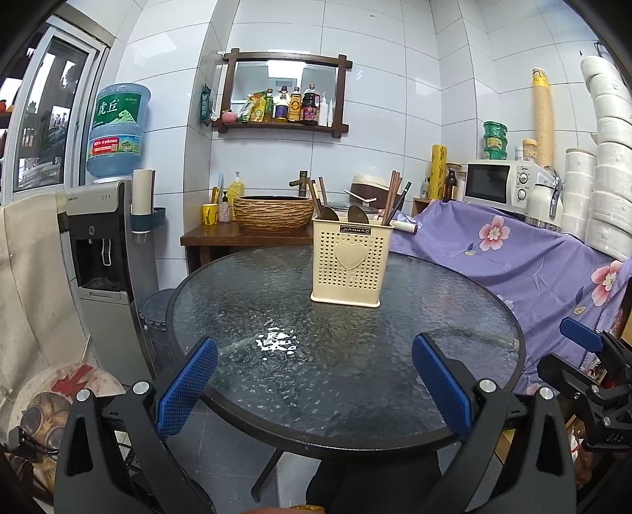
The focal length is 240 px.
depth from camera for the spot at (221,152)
121.6 cm
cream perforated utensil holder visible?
yes
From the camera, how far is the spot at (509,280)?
65.5 cm
